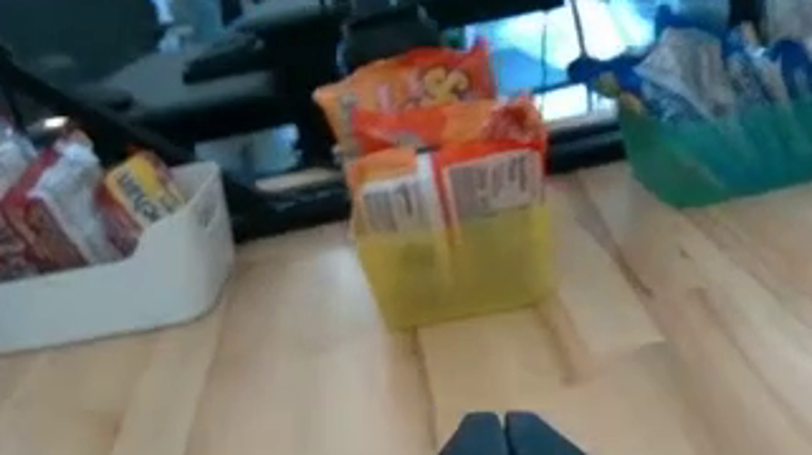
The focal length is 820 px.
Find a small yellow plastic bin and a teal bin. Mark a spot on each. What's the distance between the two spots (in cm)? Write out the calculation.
Small yellow plastic bin: pixel (464, 271), depth: about 50.1 cm
Teal bin: pixel (772, 147), depth: about 59.0 cm
Gap across the image: about 24.4 cm
Depth gap = 59.0 - 50.1 = 8.9 cm
Distance = sqrt(gap across the image^2 + depth gap^2) = sqrt(24.4^2 + 8.9^2) = 26.0 cm
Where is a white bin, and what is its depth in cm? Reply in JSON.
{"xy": [153, 289], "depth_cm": 58.0}
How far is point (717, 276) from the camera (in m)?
0.508
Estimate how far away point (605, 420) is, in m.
0.399
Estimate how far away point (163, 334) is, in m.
0.589
